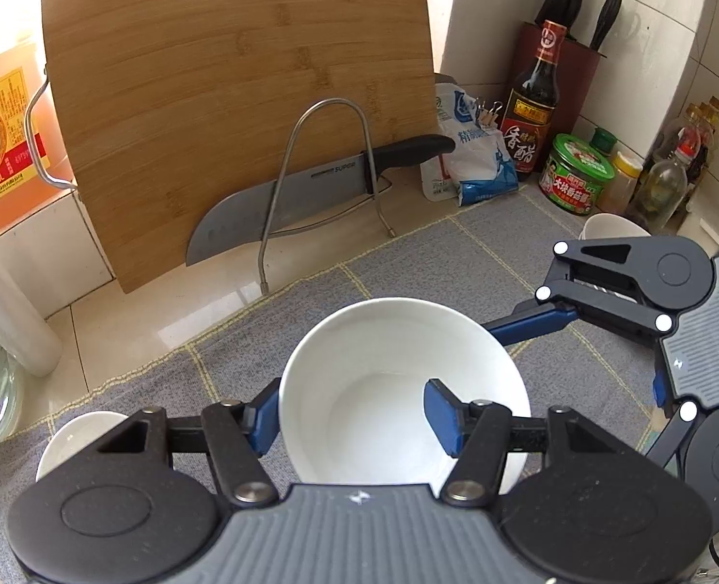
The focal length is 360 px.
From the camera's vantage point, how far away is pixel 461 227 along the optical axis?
388 mm

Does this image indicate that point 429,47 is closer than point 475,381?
No

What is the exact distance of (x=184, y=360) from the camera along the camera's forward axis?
9.92 inches

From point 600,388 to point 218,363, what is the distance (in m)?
0.332

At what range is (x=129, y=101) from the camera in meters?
0.173

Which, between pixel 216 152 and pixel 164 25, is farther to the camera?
pixel 216 152

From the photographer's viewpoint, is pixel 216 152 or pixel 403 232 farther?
pixel 403 232

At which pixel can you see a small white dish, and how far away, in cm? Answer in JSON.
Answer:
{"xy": [74, 441], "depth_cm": 15.7}

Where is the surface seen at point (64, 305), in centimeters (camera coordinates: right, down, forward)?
(-29.3, 1.2, 27.1)

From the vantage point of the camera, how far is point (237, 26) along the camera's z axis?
0.641ft

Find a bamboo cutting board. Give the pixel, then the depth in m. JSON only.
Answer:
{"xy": [237, 100], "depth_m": 0.224}

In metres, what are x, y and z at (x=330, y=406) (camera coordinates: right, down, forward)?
(-0.013, 0.049, 0.151)

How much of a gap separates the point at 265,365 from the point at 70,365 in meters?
0.184

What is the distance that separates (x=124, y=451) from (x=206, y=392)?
0.589 feet

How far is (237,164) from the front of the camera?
0.245 metres

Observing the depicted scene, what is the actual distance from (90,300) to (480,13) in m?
0.574

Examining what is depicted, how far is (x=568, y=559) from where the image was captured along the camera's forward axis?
0.034m

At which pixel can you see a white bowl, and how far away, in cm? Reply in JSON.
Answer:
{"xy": [401, 386], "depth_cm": 17.3}

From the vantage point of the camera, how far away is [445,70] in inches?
15.92

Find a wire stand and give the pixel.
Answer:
(278,187)

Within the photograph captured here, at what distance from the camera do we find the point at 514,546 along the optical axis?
0.133ft

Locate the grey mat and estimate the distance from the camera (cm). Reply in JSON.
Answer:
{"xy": [412, 265], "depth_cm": 34.3}
